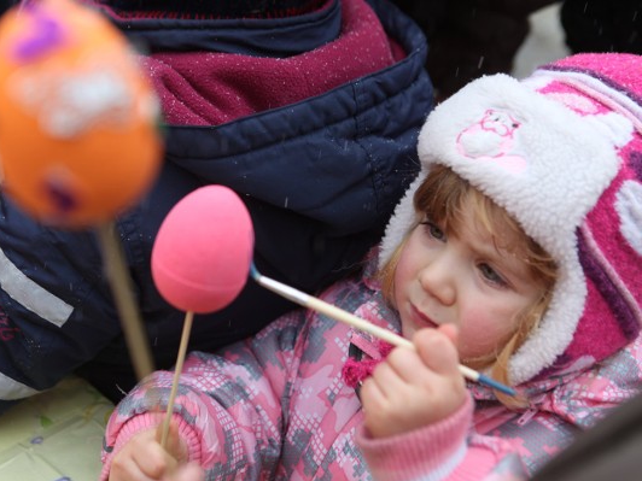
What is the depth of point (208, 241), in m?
1.100
